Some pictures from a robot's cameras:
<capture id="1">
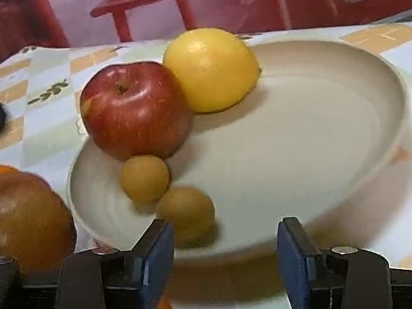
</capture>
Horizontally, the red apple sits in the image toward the left.
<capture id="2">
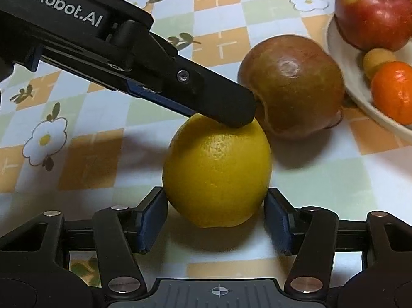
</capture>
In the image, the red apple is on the right.
